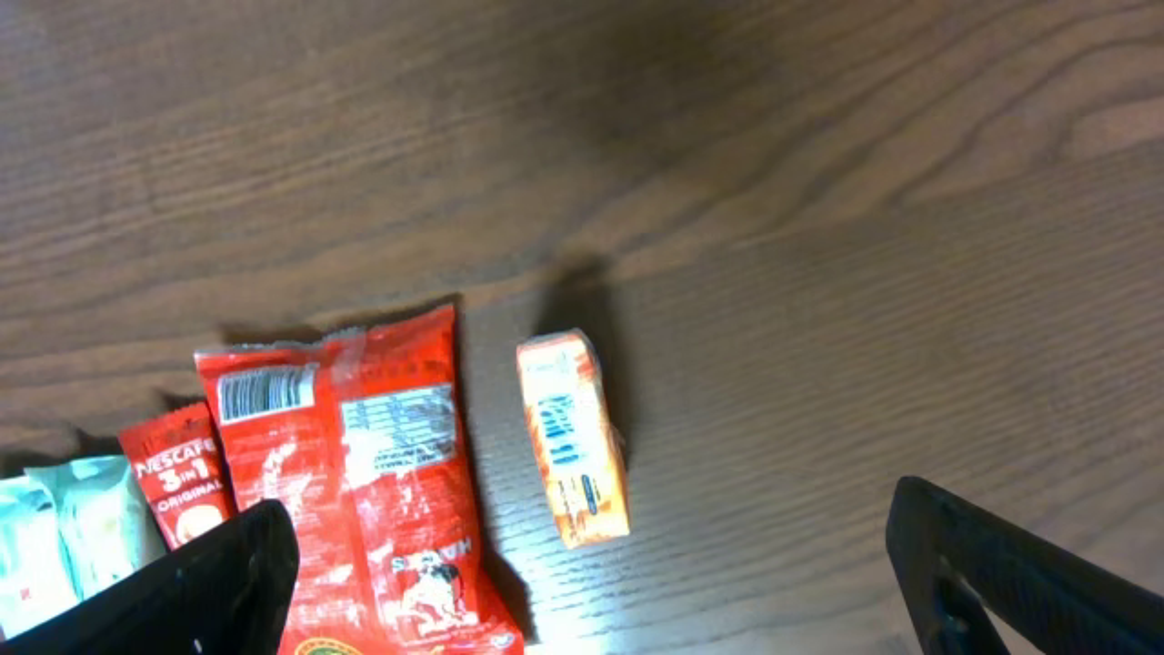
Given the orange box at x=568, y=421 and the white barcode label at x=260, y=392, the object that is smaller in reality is the white barcode label.
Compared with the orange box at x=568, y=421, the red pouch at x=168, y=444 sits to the left in the photo.
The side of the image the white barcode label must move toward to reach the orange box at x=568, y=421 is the right.
